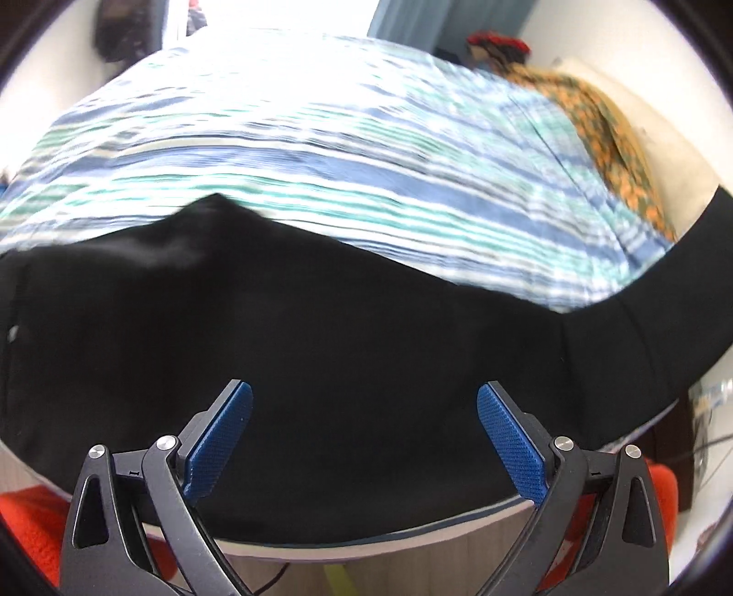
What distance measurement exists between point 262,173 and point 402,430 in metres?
0.303

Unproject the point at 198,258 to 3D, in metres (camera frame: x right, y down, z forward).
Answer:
(-0.126, -0.034, 0.191)

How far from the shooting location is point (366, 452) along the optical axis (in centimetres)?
16.0

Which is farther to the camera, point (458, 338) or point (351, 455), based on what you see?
point (458, 338)

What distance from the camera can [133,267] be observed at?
0.171m

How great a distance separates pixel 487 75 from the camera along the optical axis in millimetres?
1095

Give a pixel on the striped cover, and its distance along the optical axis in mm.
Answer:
(321, 151), 348 mm

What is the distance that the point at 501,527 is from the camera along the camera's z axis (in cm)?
14.9

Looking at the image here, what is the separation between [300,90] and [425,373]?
0.583 metres

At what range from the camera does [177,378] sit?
14.9cm

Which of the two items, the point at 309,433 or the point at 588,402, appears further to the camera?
the point at 588,402

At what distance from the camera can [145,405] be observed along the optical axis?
0.132 m

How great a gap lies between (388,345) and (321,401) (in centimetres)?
6.6

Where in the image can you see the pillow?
(609,138)

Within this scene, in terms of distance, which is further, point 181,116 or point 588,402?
point 181,116

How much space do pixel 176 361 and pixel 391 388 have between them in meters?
0.148

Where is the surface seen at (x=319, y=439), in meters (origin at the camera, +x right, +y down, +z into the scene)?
(-0.026, 0.083, 0.157)

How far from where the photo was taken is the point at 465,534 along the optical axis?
14.3 centimetres

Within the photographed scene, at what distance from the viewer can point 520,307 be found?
273mm
